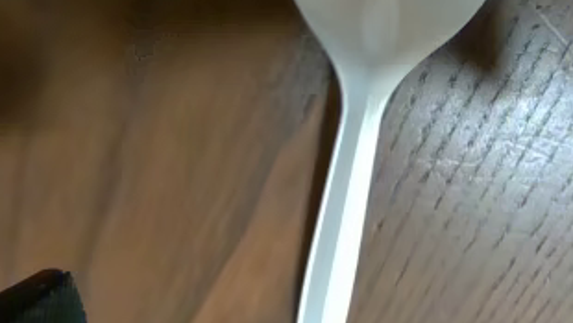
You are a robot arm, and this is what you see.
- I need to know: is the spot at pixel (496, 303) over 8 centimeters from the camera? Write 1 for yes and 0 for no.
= 1
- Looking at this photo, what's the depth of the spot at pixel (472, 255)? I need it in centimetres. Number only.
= 14.2
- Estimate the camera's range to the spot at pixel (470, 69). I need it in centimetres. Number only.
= 11.6
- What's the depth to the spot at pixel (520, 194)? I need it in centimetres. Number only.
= 13.2
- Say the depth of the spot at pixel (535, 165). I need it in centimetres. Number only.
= 12.8
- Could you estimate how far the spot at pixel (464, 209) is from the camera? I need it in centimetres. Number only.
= 13.5
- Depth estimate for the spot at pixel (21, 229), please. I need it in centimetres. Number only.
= 14.1
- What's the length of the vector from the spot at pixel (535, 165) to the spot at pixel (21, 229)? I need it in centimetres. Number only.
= 11.4
